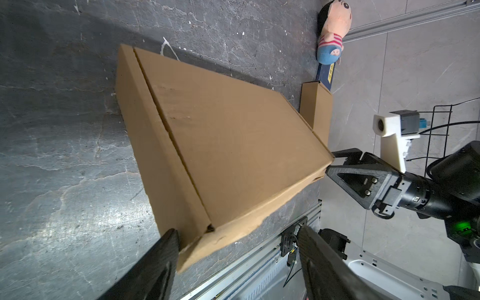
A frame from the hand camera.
| wrist frame vert delta from the gripper's centerline to the box located at column 229, row 151 (centimetres; positive means up) | +2.0 |
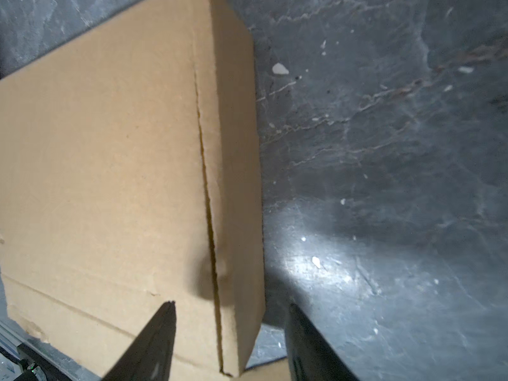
| wrist frame vert delta from the gripper's centerline to the cardboard located at column 115, row 139 (centimetres; count up as positive) | +6.0 |
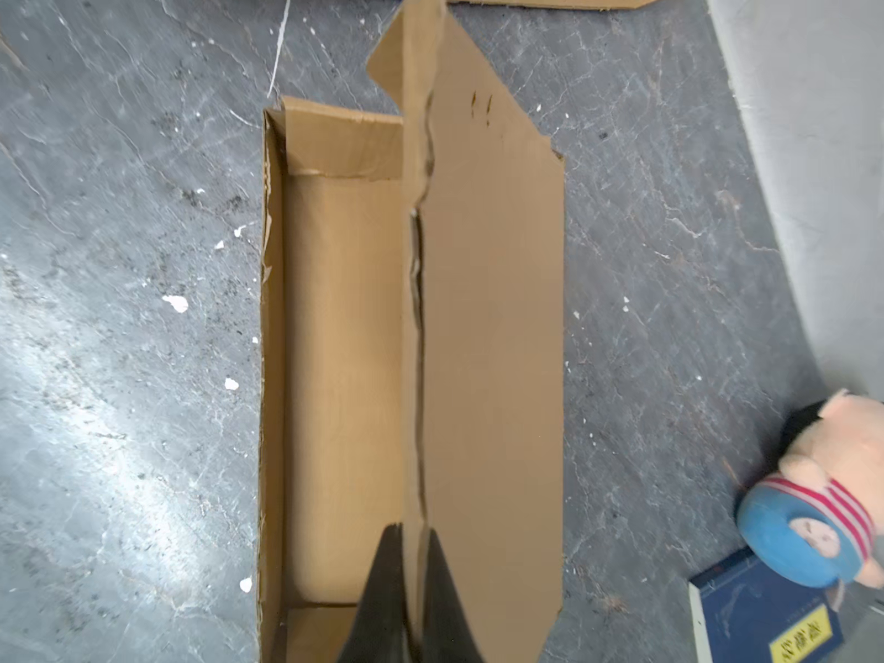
| wrist frame vert delta from the gripper's centerline to the cardboard located at column 411, row 302 (centimetres; positive means up) | +5.5 |
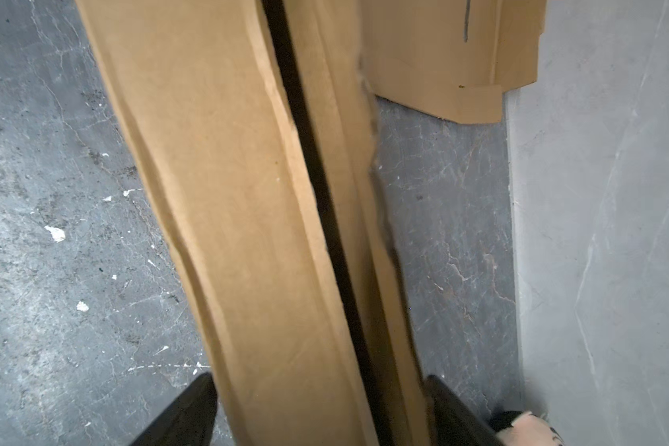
| wrist frame vert delta from the gripper's centerline to the cardboard located at column 450, row 48 (centimetres; use signs: + is up) | +13.0 |
